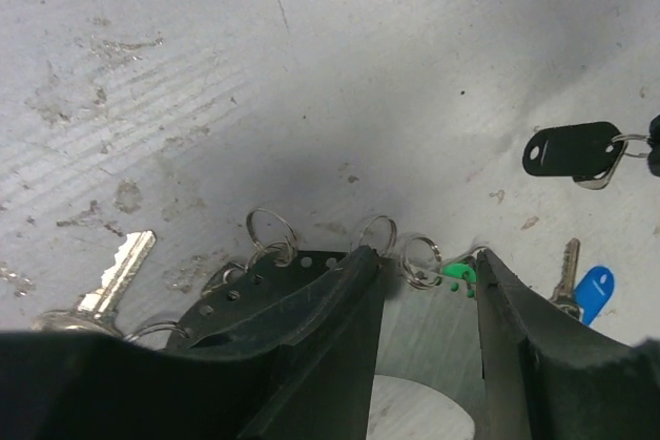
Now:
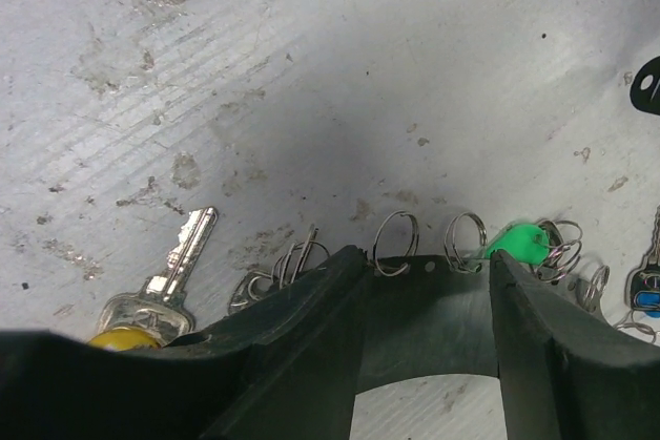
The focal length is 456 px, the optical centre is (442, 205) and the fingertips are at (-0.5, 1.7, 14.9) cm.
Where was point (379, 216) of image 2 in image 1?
[310, 245]
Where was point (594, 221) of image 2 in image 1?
[509, 255]
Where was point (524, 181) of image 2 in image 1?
[445, 217]
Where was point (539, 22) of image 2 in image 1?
[459, 81]
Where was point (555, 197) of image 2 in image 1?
[473, 233]
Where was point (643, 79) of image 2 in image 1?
[532, 150]
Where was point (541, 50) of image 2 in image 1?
[460, 105]
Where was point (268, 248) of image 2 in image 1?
[202, 270]
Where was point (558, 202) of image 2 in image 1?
[476, 237]
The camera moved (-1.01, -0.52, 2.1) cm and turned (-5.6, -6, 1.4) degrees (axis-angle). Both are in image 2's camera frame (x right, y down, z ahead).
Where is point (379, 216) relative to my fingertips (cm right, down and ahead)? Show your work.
In image 1: (310, 245)
Lens distortion: small
Without the rotation = (310, 245) rotated by (5.6, 6, -1.4) degrees = (361, 202)
Disparity in x = 361 - 379 = -18 px
Pixels from centre = 361 - 442 = -81 px
Depth = (focal length × move right - pixels from centre × move ahead) / disparity = (456 × (-1.01) - (-81) × 2.1) / (-18) = (-460.56 - (-170.1)) / (-18) = -290.46 / (-18) = 16.1 cm
Right of the camera = (x - centre x) × depth / focal length = (379 - 442) × 16.1 / 456 = -2.2 cm
Down from the camera = (y - centre y) × depth / focal length = (216 - 205) × 16.1 / 456 = 0.4 cm
From the fingertips = (right, down, depth) - fingertips = (-2.2, 0.4, 16.1) - (-0.5, 1.7, 14.9) = (-1.7, -1.3, 1.2) cm
Between the fingers? no
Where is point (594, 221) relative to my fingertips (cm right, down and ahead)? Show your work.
In image 1: (509, 255)
Lens distortion: small
Without the rotation = (509, 255) rotated by (5.6, 6, -1.4) degrees = (559, 209)
Disparity in x = 559 - 594 = -35 px
Pixels from centre = 559 - 442 = 117 px
Depth = (focal length × move right - pixels from centre × move ahead) / disparity = (456 × (-1.01) - 117 × 2.1) / (-35) = (-460.56 - 245.7) / (-35) = -706.26 / (-35) = 20.2 cm
Right of the camera = (x - centre x) × depth / focal length = (594 - 442) × 20.2 / 456 = 6.7 cm
Down from the camera = (y - centre y) × depth / focal length = (221 - 205) × 20.2 / 456 = 0.7 cm
From the fingertips = (right, down, depth) - fingertips = (6.7, 0.7, 20.2) - (-0.5, 1.7, 14.9) = (7.2, -1.0, 5.3) cm
Between the fingers? no
